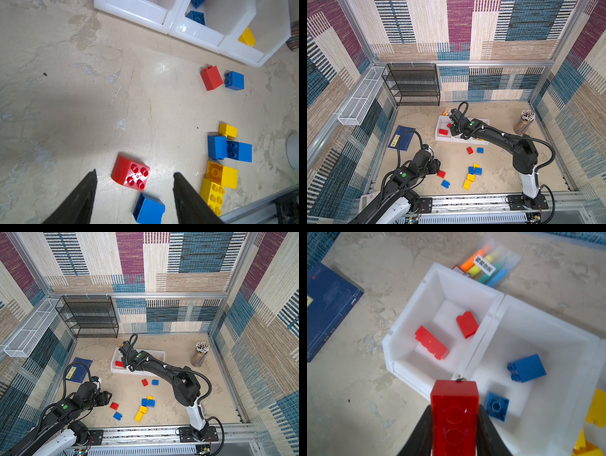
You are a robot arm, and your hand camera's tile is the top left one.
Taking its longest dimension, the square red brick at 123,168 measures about five centimetres.
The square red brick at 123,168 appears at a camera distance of eighteen centimetres.
